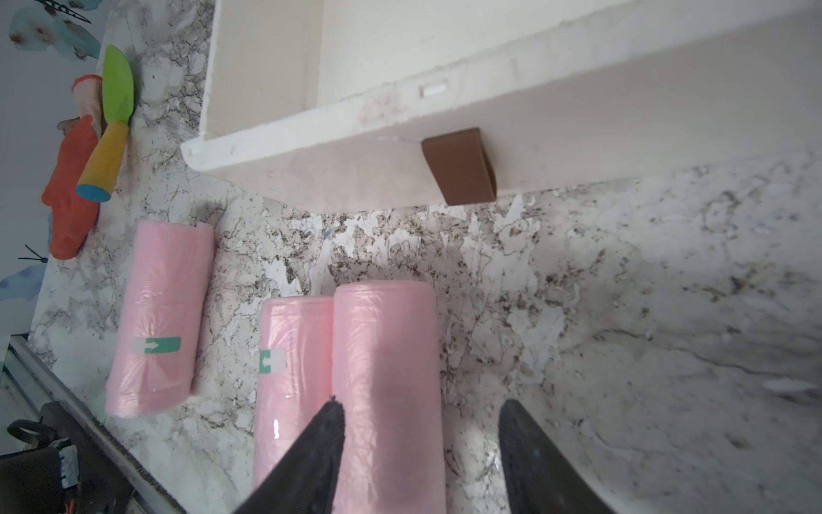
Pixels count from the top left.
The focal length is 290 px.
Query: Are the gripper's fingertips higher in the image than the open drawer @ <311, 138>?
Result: No
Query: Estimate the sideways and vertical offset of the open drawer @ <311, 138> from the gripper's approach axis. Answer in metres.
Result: Left 0.037 metres and up 0.077 metres
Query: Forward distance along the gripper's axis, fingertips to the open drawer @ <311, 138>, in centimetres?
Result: 4.6 centimetres
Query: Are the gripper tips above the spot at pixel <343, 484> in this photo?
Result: Yes
